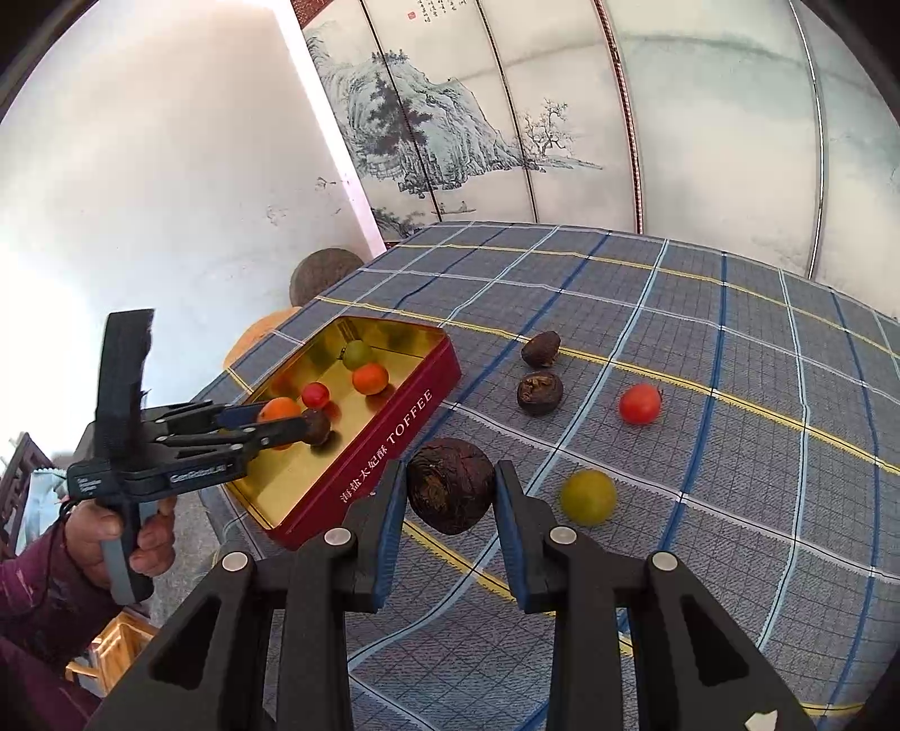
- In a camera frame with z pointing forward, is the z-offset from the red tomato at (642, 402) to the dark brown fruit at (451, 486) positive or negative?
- negative
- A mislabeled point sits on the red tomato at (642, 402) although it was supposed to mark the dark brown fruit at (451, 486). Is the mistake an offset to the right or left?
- right
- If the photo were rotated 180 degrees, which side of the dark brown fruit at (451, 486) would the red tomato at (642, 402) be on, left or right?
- left
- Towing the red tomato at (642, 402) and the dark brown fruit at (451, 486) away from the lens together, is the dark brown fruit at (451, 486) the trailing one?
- yes
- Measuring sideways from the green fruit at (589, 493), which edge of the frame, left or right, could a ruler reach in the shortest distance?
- right
